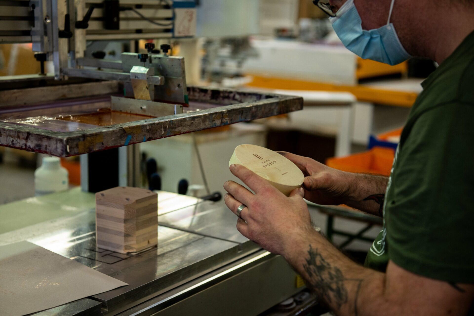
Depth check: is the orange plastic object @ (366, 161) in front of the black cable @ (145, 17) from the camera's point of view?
no
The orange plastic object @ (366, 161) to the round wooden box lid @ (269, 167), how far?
That's roughly 1.25 m.
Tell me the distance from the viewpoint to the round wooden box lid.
Roughly 1.47 m.
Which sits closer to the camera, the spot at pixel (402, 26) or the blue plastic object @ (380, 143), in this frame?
The closer one is the spot at pixel (402, 26).
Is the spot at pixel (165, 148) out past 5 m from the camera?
no
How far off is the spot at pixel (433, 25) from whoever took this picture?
Approximately 1.29 m.
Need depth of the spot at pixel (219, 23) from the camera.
Estimated at 2.61 m.
